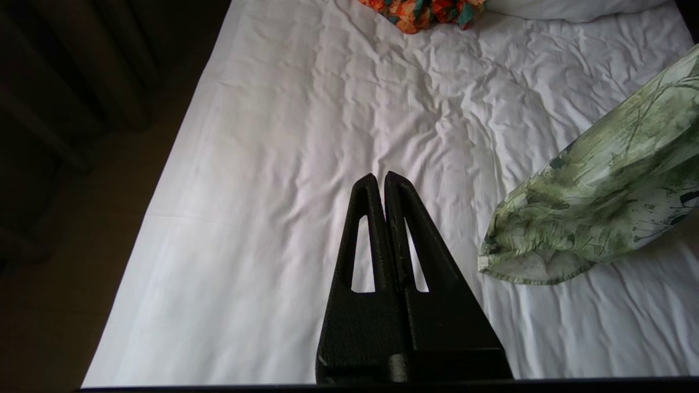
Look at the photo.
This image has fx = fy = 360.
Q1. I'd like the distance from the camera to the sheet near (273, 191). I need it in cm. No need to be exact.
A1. 59 centimeters, roughly.

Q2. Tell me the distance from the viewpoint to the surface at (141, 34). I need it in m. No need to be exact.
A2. About 1.23 meters.

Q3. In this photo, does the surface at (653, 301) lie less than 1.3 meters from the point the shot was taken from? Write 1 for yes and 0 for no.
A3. 1

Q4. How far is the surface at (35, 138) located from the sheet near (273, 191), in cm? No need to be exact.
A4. roughly 92 centimeters

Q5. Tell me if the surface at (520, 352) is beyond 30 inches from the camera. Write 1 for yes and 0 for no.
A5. 0

